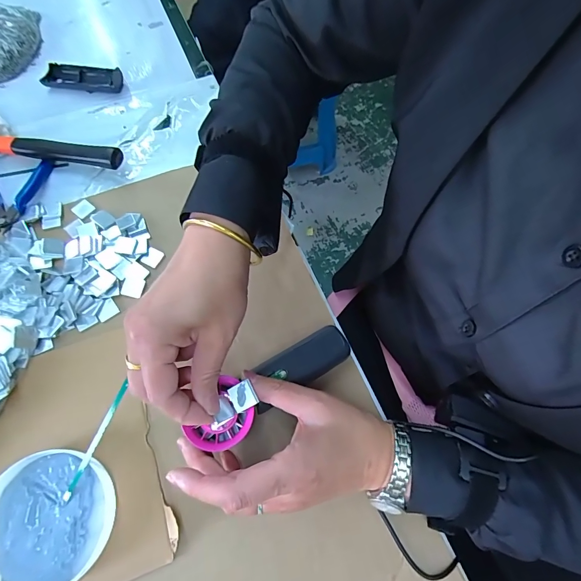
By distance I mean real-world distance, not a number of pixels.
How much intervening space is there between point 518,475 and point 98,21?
817 millimetres

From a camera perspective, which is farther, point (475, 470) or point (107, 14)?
point (107, 14)

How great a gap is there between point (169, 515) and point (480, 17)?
1.281ft

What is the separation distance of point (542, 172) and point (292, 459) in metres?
0.222

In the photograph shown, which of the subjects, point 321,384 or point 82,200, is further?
point 82,200

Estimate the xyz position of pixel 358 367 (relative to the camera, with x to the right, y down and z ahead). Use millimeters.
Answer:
(67, 76, 343)

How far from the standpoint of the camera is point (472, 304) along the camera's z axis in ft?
0.713

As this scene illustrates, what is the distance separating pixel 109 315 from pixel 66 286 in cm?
5.4

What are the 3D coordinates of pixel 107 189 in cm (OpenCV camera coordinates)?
(-22.2, -12.2, 42.5)

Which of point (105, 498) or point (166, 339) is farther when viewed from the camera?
point (105, 498)

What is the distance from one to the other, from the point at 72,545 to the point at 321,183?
1.274m

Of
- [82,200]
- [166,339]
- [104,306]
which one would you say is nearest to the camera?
[166,339]

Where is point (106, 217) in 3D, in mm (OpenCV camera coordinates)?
(-209, -83, 398)

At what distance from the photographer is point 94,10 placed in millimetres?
597

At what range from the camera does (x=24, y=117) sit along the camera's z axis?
18.33 inches

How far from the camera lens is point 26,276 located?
1.130ft

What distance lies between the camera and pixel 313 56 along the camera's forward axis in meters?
0.273

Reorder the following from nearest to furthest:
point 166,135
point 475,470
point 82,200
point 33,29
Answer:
point 475,470 → point 82,200 → point 166,135 → point 33,29

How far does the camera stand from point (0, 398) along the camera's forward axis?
1.017ft

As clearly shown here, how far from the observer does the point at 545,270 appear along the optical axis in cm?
18.4

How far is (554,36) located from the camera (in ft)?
0.484

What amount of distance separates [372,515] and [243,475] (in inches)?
5.63

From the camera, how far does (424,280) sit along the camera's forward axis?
0.247m
